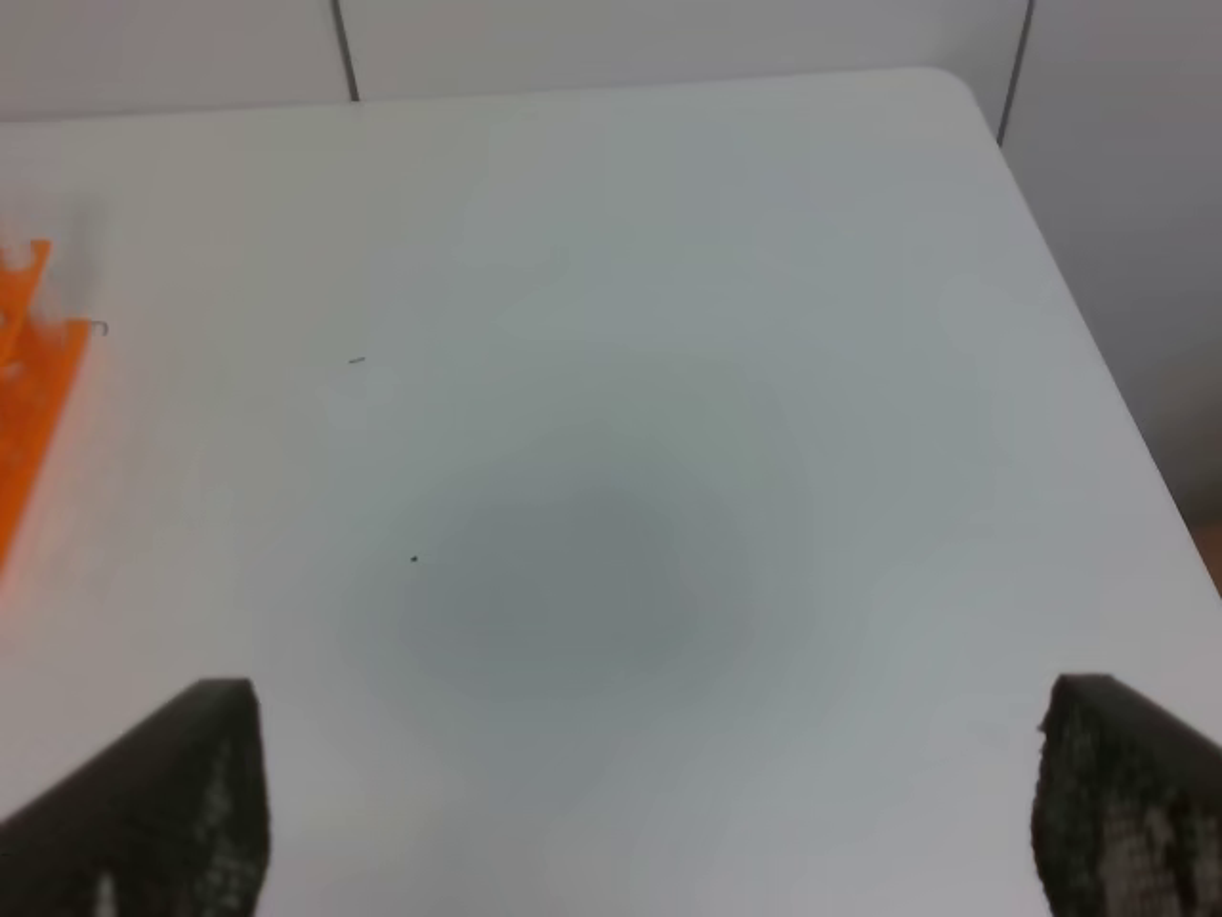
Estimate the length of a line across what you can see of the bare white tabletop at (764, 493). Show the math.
Actual span ≈ 46.3 cm
Edge pixels: (37, 493), (1167, 493)
Apparent span = 1167 − 37 = 1130 px
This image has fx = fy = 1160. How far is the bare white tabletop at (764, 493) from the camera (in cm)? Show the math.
Depth = focal length × actual span / apparent span = 1160 × 46.3 / 1130 = 47.5 cm
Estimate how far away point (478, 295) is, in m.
0.571
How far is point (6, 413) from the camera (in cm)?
48.9
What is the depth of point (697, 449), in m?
0.495
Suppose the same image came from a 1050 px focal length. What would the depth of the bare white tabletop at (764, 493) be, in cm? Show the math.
Depth = focal length × actual span / apparent span = 1050 × 46.3 / 1130 = 43.0 cm
